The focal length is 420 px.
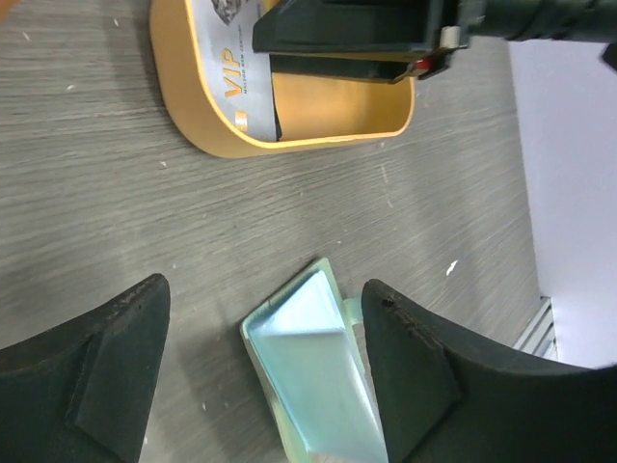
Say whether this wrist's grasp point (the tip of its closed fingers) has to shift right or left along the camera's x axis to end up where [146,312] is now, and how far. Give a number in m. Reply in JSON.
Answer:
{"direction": "left", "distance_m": 0.031}

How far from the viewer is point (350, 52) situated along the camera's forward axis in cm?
19.4

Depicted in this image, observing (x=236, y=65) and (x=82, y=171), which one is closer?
(x=82, y=171)

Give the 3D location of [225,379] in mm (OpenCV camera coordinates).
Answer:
(-47, 83, 230)

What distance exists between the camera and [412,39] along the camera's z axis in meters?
0.19

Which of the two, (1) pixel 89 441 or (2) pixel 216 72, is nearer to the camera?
(1) pixel 89 441

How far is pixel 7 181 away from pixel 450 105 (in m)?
0.42

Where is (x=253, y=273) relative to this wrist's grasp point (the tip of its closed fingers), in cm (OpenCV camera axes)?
(-1.7, 0.6, 10.0)

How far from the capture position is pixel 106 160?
0.608 feet

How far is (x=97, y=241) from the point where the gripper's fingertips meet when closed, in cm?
8.7

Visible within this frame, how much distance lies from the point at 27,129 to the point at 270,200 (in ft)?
0.45

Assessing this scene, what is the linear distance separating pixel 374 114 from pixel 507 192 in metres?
0.34

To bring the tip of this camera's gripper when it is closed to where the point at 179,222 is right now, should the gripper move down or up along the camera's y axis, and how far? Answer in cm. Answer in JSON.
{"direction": "up", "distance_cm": 2.4}

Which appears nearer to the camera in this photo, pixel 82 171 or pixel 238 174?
pixel 82 171

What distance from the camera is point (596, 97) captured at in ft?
1.91

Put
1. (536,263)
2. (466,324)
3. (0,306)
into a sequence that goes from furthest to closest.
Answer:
(536,263) > (466,324) > (0,306)

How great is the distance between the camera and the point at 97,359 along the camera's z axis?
8.3 cm

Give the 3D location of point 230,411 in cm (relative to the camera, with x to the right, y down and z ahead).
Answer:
(-4.4, 10.2, 23.2)

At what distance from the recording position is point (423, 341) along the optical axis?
9.0 cm

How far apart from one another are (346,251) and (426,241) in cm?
12.3

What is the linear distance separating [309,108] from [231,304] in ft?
0.46

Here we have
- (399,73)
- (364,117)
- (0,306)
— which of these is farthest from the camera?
(364,117)

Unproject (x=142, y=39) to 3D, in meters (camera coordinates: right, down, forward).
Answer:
(-0.083, -0.096, 0.201)

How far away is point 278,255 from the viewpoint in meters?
0.26

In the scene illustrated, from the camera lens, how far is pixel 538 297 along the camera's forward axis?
66.4 centimetres

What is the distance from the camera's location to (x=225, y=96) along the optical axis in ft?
0.72

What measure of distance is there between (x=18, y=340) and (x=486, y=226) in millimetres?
493
